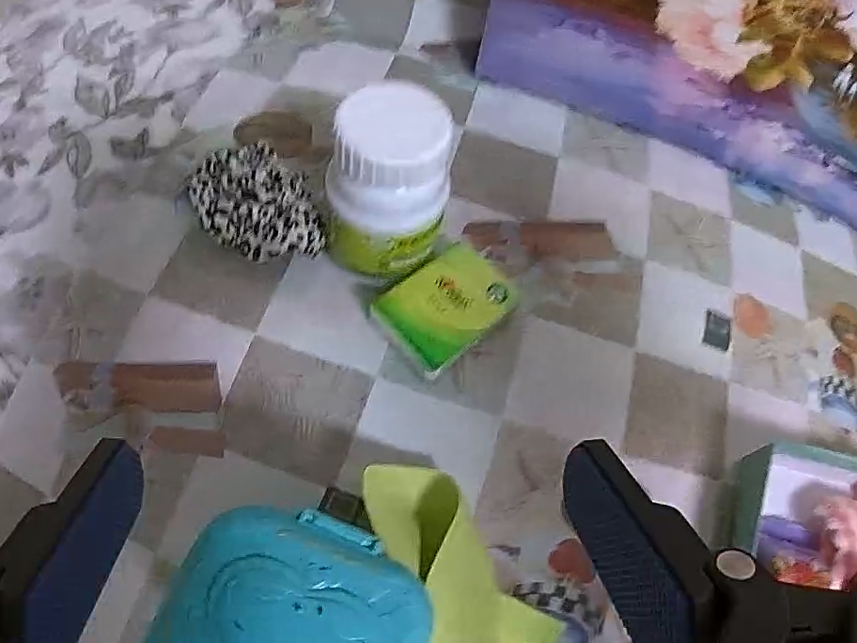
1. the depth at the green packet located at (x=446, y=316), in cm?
Roughly 27.6 centimetres from the viewpoint.
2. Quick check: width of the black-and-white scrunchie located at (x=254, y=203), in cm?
Something like 5.5 centimetres.
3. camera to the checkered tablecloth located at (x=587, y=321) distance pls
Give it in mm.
Depth: 300 millimetres.
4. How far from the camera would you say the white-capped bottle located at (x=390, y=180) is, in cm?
Its depth is about 23.3 centimetres.
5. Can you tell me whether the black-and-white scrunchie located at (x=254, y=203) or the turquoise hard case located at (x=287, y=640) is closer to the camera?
The turquoise hard case is closer to the camera.
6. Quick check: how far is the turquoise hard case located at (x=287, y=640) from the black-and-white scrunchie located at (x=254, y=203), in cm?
Somewhere around 21.5 centimetres.
